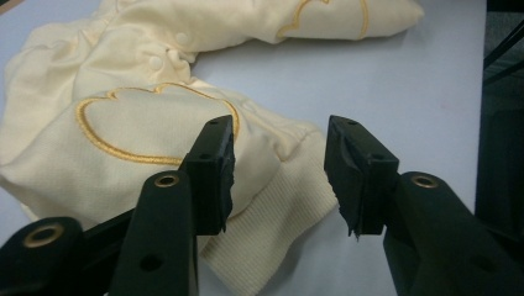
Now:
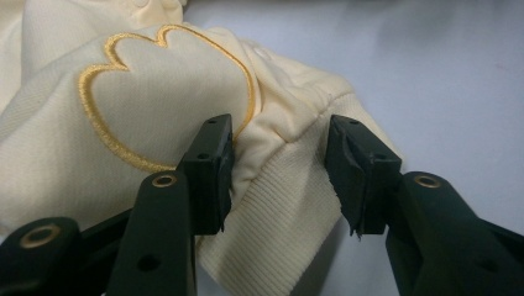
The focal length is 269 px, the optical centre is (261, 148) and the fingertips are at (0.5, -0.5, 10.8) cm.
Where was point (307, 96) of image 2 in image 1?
[289, 130]
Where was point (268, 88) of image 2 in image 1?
[256, 124]
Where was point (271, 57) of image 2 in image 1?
[256, 110]
